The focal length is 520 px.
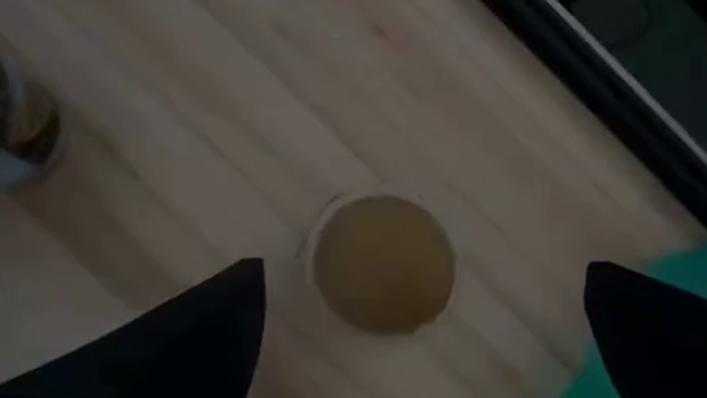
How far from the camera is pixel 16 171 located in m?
0.258

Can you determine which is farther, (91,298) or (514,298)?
(514,298)

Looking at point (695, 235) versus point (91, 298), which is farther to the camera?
point (695, 235)

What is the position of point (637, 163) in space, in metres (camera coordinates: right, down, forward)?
(0.189, -0.023, 0.332)

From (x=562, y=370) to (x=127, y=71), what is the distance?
308mm

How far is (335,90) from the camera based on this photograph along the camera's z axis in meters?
0.311

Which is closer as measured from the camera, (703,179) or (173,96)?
(173,96)

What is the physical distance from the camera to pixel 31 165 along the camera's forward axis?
10.23 inches

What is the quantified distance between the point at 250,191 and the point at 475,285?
0.143 m

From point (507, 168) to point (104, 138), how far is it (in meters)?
0.235

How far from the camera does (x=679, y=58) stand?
1339 millimetres

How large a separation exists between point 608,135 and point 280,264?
0.745ft

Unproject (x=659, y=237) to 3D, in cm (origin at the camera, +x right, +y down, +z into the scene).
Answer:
(20.2, 2.5, 32.8)

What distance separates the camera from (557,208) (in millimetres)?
320

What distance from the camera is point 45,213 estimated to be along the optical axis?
0.281 meters

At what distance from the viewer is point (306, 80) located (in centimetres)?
31.0

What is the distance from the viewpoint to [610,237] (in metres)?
0.323

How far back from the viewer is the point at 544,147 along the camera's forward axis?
32.5cm

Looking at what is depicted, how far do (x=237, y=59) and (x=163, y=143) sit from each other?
64mm

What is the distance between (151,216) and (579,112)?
0.271 metres

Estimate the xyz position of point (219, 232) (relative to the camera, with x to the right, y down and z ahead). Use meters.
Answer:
(-0.073, 0.019, 0.292)
